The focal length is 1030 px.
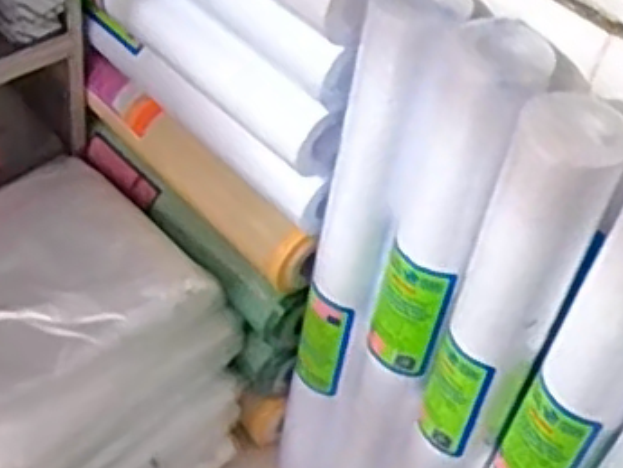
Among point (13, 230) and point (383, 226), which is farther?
point (13, 230)

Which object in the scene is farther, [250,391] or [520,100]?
[250,391]

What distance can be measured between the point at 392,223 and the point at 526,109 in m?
0.168

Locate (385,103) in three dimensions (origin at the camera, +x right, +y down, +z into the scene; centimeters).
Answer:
(4.6, -8.2, 65.2)

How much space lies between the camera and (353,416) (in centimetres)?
84.0

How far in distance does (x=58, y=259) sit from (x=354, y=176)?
280 mm

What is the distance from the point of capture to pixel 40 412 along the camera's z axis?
75.4 cm

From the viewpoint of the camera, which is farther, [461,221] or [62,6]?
[62,6]

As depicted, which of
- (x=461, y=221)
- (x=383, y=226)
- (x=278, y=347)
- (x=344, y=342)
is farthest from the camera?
(x=278, y=347)

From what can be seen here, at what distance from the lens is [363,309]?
2.525ft

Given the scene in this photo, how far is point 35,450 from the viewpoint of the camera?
0.749 metres

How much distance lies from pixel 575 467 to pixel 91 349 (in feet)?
1.181

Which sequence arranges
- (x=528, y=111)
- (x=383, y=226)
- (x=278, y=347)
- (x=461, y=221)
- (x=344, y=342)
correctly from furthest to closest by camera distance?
(x=278, y=347), (x=344, y=342), (x=383, y=226), (x=461, y=221), (x=528, y=111)

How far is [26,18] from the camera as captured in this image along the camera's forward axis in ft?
2.801

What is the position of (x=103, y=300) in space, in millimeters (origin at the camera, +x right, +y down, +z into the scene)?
(-165, 53, 813)

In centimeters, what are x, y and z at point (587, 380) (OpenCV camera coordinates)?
(16.4, 8.7, 63.2)

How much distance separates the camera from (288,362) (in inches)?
35.00

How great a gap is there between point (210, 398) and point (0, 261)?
211 mm

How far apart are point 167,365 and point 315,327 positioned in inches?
4.80

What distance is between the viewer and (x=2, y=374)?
2.511ft

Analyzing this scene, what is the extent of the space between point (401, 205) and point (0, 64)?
0.372 metres

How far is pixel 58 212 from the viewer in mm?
883

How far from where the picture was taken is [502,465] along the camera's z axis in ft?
2.351
